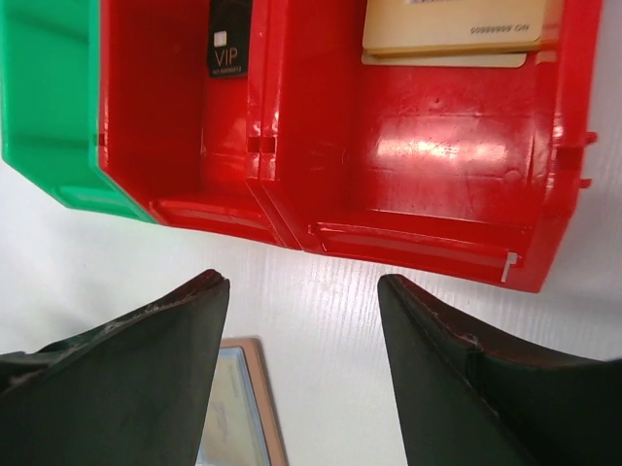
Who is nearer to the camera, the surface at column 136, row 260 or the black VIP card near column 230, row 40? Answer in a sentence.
Between the black VIP card near column 230, row 40 and the surface at column 136, row 260, the nearer to the camera turns out to be the black VIP card near column 230, row 40.
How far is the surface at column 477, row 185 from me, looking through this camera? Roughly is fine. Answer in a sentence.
Seen from the camera, the surface at column 477, row 185 lies at a depth of 8 inches.
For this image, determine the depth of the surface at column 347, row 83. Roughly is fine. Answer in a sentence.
The camera is separated from the surface at column 347, row 83 by 8 inches.
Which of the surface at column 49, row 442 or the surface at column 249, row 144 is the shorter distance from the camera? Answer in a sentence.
When the surface at column 49, row 442 and the surface at column 249, row 144 are compared by distance to the camera, the closer is the surface at column 49, row 442.
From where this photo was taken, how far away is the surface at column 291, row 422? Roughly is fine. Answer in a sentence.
The range from the camera to the surface at column 291, row 422 is 11 inches.
